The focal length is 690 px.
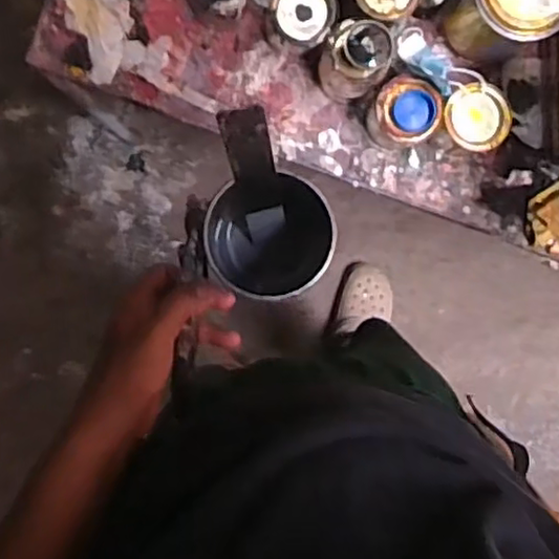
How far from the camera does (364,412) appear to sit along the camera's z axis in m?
0.455

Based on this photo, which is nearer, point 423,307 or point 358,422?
point 358,422

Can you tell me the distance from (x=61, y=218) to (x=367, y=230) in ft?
2.199

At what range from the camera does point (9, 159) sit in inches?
60.30

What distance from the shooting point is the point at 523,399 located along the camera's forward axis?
1.513 metres

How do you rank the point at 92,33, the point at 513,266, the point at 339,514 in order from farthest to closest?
the point at 513,266, the point at 92,33, the point at 339,514

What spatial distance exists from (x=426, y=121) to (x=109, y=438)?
0.486m

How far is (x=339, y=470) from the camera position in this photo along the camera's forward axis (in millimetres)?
411

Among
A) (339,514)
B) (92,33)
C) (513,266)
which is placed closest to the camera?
(339,514)

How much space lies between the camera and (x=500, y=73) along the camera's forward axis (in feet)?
2.699

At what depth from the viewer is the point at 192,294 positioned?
47.7 cm

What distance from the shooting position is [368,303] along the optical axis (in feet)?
4.809

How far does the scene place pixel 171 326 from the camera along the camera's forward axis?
472 millimetres

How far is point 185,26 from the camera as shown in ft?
2.591

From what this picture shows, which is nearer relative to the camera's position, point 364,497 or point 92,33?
point 364,497

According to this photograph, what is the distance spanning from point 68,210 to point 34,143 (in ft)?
0.577

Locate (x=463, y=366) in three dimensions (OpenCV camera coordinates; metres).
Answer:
(0.409, 0.194, 1.568)

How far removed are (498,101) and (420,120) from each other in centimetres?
8.7

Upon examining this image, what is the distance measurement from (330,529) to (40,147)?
1.342 m

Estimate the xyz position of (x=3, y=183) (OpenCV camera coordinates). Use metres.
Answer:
(-0.622, -0.217, 1.546)

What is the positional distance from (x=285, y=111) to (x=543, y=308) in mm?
876

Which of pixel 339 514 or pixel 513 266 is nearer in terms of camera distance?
pixel 339 514

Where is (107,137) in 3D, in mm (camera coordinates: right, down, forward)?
(-368, -303, 1467)
